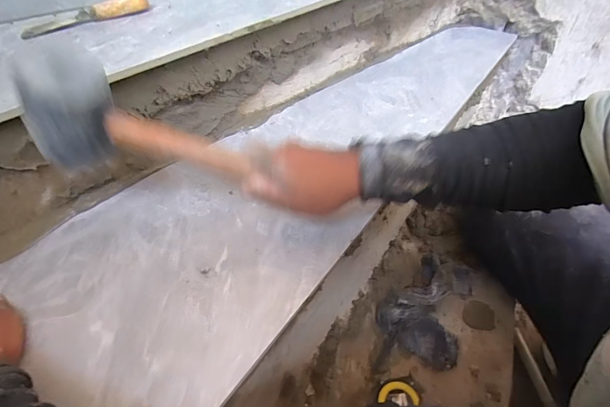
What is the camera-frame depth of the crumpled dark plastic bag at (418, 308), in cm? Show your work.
Opposite edges: (465, 267), (426, 366)
Physical size across the view ~ 18.2 cm
Size in the image = sqrt((465 - 426)**2 + (366 - 267)**2) = 106 px
Focal length ~ 330 px
Depth = focal length * physical size / size in the image = 330 * 18.2 / 106 = 56.7 cm
